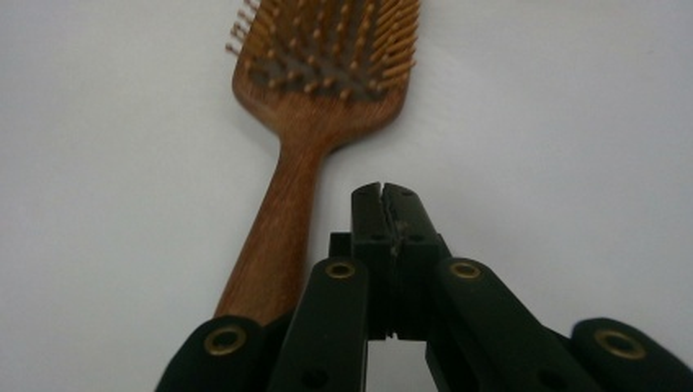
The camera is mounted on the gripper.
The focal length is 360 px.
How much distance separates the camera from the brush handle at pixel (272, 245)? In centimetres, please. It's about 12.9 centimetres away.
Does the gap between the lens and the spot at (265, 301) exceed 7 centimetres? yes
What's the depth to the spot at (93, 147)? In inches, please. Its depth is about 6.4 inches.
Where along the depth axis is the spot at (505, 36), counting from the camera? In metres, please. Its depth is about 0.202 metres.
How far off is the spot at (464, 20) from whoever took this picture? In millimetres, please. About 206 millimetres from the camera.
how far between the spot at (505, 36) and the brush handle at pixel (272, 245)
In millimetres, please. I'd say 176 millimetres.
